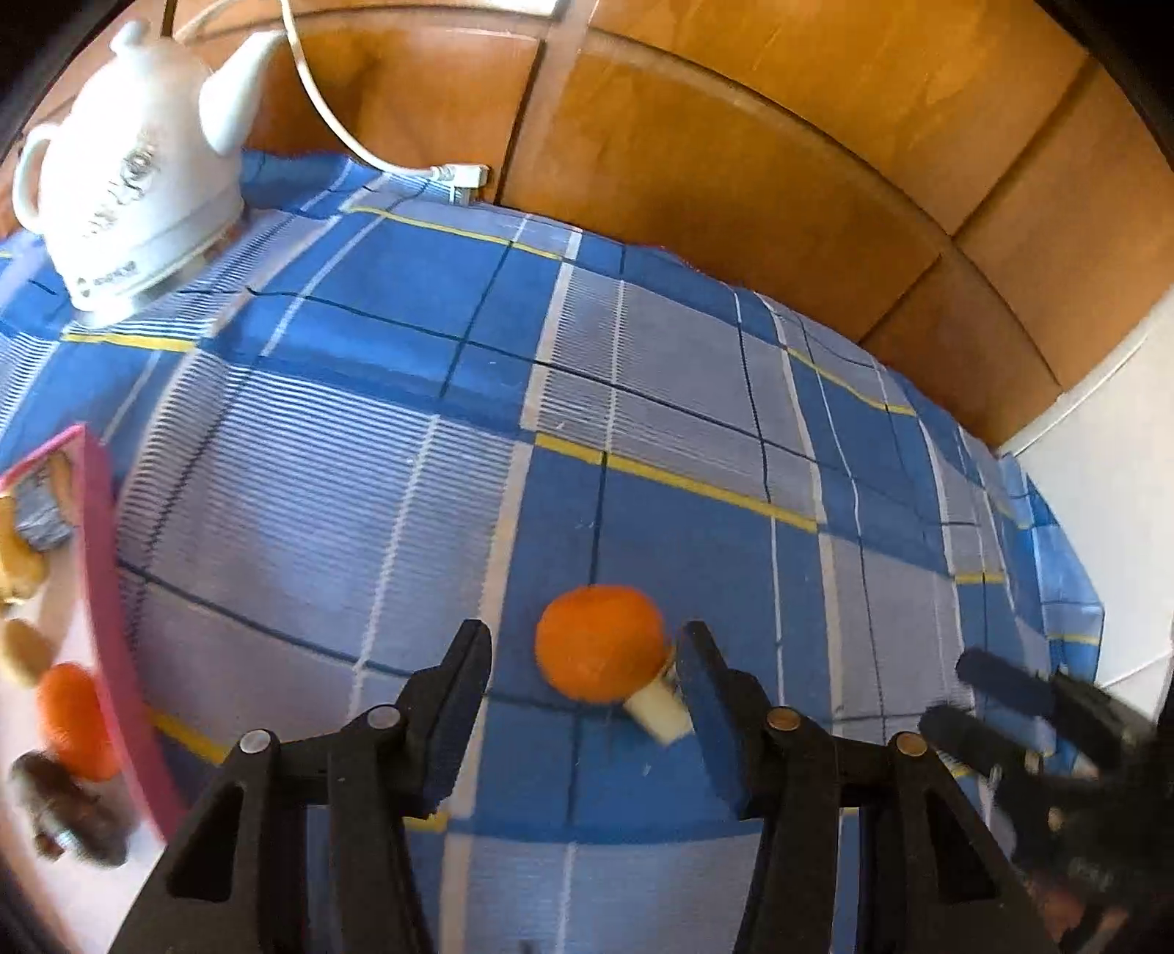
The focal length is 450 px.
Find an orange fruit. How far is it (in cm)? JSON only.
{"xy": [601, 643], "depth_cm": 13.1}
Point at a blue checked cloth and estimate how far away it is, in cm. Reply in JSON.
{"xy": [409, 415], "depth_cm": 17.9}
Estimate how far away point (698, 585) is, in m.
0.192
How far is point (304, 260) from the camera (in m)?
0.200
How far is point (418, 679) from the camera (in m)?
0.087
